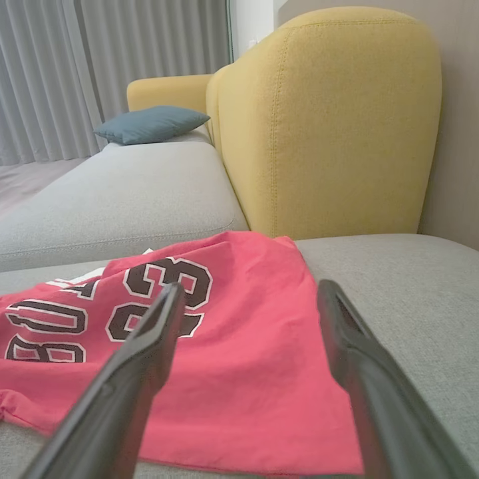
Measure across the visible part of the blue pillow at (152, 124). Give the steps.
Actual size ~ 54.2 cm
Edges: (101, 136), (203, 114)
Apparent size = sqrt((203 - 101)**2 + (136 - 114)**2) = 104 px
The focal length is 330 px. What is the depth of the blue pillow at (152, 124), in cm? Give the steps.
Distance from the camera = focal length * actual size / apparent size = 330 * 54.2 / 104 = 172.0 cm
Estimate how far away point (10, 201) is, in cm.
212.4
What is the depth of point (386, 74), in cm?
48.3
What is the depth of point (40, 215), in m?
0.667
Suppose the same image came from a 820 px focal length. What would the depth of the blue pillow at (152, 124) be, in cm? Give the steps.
Distance from the camera = focal length * actual size / apparent size = 820 * 54.2 / 104 = 427.3 cm
